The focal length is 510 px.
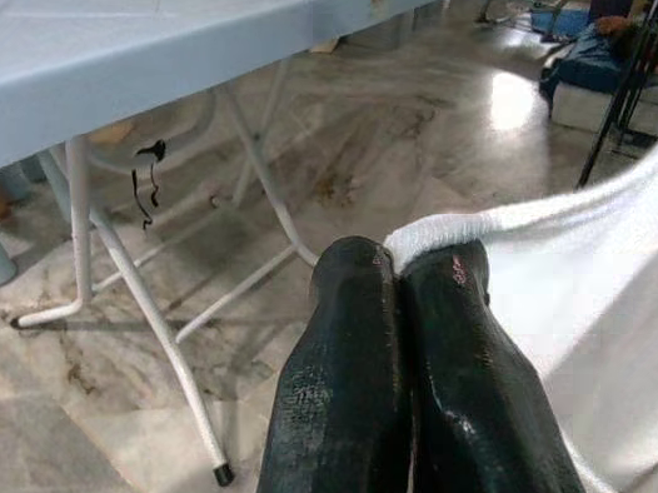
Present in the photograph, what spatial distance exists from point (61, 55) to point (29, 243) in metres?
1.051

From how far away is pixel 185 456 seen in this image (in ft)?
2.793

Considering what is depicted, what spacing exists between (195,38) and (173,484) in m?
0.707

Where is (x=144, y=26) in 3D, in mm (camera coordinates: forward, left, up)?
(363, 129, 154)

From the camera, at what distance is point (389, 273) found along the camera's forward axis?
0.081m

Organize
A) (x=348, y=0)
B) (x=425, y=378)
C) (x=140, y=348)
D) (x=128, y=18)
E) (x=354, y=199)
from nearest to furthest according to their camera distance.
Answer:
(x=425, y=378) → (x=128, y=18) → (x=348, y=0) → (x=140, y=348) → (x=354, y=199)

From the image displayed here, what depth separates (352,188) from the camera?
1.407 m

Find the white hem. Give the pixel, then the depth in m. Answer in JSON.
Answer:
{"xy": [502, 227], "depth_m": 0.090}

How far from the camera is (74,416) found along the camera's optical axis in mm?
900

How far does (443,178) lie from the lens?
1458 millimetres

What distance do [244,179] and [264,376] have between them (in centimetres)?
40.2

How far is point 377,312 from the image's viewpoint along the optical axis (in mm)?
70

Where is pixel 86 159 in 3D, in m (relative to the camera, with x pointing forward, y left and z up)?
(0.631, 0.290, 0.105)

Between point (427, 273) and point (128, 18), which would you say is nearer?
point (427, 273)

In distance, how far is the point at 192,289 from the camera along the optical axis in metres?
1.121

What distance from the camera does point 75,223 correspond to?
0.732m

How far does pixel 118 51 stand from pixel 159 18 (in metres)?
0.071

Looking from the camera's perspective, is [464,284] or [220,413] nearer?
[464,284]
